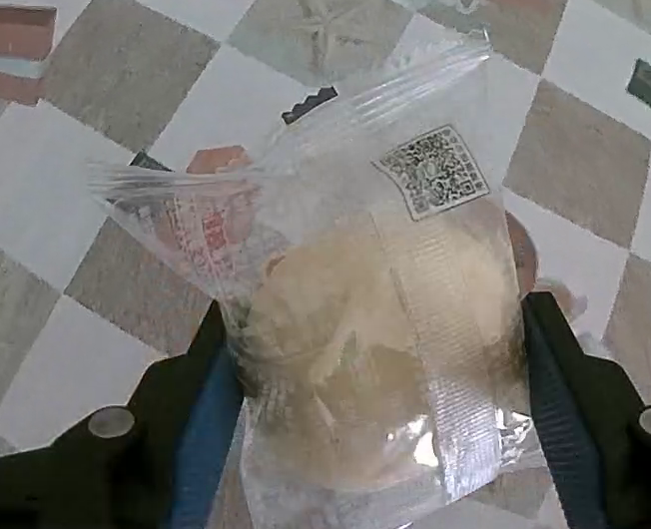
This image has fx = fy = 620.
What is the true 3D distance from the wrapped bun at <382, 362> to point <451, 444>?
21 mm
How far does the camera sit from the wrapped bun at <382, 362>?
100 mm
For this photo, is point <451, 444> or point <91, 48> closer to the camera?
point <451, 444>
